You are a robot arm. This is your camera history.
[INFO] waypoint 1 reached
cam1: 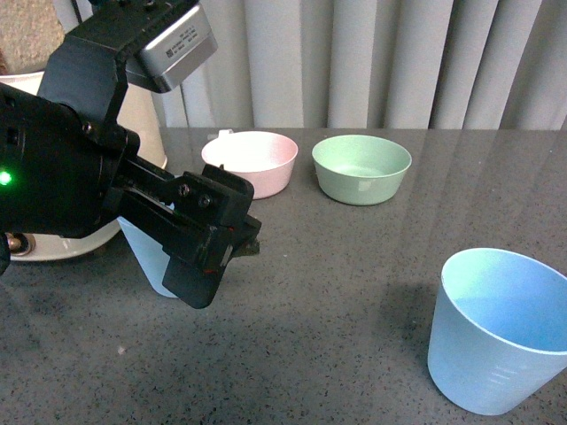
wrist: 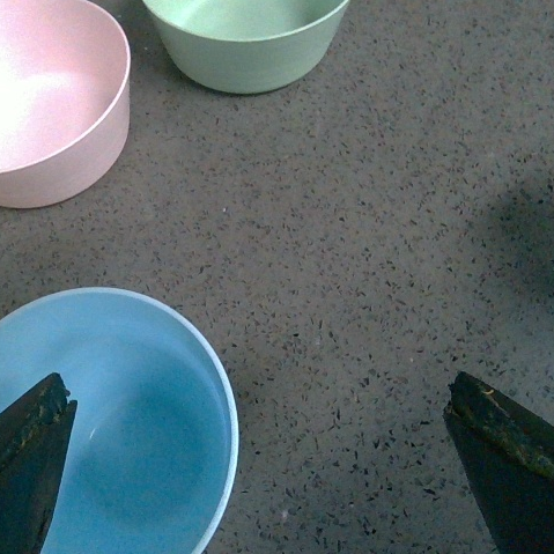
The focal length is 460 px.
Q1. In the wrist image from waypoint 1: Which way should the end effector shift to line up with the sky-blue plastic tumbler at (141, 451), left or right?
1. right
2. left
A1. 2. left

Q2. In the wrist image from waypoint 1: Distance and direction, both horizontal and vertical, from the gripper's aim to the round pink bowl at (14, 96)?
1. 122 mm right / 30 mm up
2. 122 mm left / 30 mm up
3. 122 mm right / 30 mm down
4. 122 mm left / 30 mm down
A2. 2. 122 mm left / 30 mm up

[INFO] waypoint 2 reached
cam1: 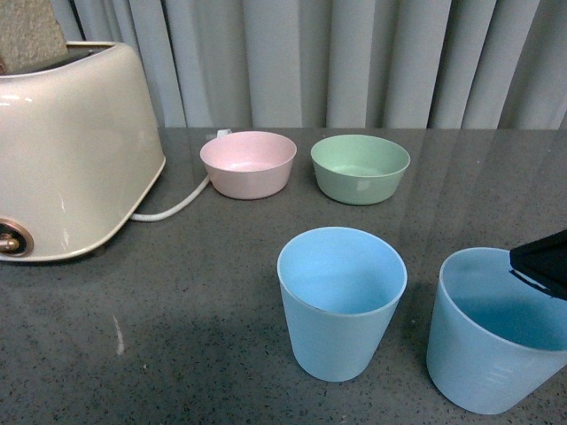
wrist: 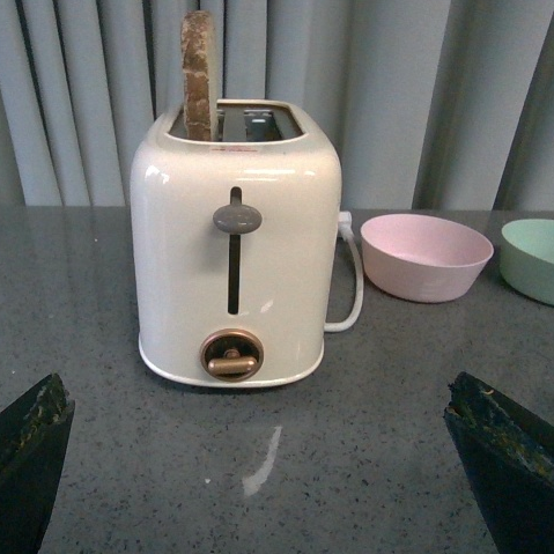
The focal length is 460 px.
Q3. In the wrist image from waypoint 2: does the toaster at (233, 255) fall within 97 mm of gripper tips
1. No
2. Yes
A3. 1. No

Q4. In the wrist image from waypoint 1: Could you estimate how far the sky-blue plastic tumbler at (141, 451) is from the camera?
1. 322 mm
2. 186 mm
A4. 2. 186 mm

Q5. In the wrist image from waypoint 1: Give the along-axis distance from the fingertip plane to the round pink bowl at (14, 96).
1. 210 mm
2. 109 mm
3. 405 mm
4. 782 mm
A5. 1. 210 mm

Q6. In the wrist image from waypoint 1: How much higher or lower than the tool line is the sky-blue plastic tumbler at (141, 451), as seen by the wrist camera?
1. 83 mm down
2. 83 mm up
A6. 1. 83 mm down

